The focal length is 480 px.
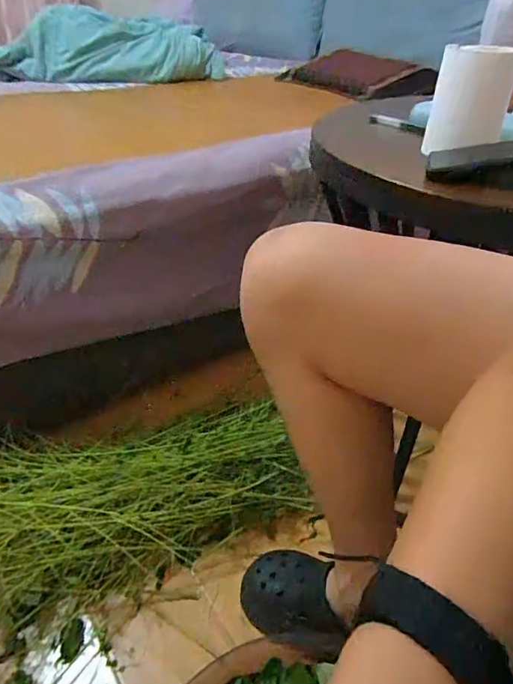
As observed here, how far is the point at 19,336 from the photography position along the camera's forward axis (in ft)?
2.585

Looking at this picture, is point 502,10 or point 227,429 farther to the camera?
point 227,429

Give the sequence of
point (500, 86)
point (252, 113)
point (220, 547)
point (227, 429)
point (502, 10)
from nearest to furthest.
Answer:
point (500, 86) < point (502, 10) < point (220, 547) < point (227, 429) < point (252, 113)

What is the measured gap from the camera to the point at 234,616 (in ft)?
2.339

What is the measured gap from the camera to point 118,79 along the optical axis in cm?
157.0

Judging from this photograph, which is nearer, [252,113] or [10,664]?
[10,664]

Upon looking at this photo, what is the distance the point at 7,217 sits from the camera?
68.9 centimetres

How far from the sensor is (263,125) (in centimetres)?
165.0

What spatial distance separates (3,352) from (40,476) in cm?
21.8

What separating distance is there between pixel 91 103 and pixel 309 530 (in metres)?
1.397

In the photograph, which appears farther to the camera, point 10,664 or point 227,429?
point 227,429

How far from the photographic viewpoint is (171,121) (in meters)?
1.597

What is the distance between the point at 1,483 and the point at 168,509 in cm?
24.2

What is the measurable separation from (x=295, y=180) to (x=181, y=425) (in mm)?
510

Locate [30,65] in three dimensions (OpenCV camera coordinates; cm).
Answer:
(-73.0, -88.9, 151.5)

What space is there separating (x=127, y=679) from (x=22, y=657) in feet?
0.484

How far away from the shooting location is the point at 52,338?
0.816m

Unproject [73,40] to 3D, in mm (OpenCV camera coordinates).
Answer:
(-587, -963, 1505)

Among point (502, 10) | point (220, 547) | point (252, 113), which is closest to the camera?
point (502, 10)

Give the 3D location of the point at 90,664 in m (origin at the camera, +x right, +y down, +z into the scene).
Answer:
(-0.224, 0.429, 0.646)

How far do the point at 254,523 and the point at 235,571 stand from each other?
77 mm

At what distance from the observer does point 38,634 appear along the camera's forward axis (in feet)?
2.193

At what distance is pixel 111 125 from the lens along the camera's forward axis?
5.099 ft
